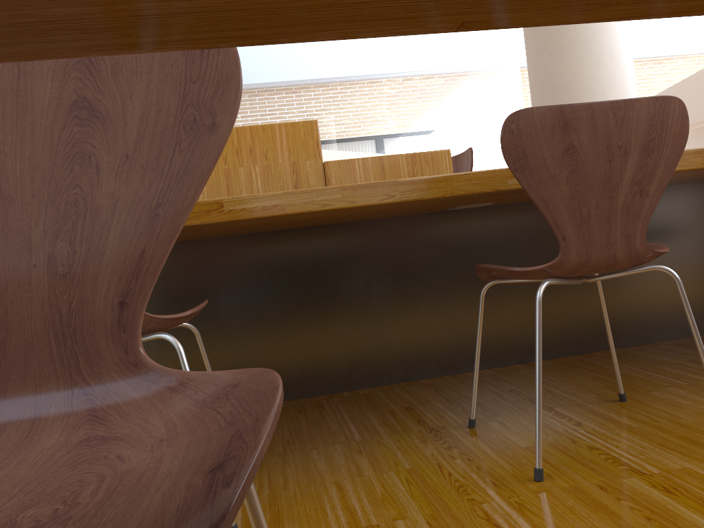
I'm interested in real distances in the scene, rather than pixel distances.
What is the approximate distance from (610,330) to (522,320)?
1.95 ft

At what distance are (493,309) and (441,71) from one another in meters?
5.44

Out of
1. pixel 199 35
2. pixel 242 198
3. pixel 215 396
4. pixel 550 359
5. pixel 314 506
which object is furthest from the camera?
pixel 550 359

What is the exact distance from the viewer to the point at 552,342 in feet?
7.00

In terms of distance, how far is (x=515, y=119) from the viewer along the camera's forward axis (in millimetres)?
1132

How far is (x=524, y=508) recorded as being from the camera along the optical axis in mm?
1033

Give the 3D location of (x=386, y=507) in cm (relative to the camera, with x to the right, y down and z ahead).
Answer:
(6, 44, 110)

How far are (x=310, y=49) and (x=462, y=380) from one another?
555 cm

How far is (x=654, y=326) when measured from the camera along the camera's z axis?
2.19 metres

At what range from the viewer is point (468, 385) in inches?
75.2

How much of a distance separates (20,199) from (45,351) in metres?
0.12

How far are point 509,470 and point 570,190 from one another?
0.56m

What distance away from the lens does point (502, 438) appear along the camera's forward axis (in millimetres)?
1391

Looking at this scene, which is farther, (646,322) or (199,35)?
(646,322)

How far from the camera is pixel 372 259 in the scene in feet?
6.66

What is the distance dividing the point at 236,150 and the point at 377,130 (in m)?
4.85

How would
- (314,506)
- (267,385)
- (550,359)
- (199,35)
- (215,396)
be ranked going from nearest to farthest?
(199,35) → (267,385) → (215,396) → (314,506) → (550,359)

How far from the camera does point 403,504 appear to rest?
1103 mm

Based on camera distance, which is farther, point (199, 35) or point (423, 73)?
point (423, 73)

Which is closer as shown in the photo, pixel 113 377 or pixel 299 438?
pixel 113 377

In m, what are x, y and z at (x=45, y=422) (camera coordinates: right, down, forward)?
(-0.22, 0.11, 0.44)

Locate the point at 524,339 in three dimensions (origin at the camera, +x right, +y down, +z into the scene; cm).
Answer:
(60, 26, 212)

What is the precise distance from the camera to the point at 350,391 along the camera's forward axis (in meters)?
2.02
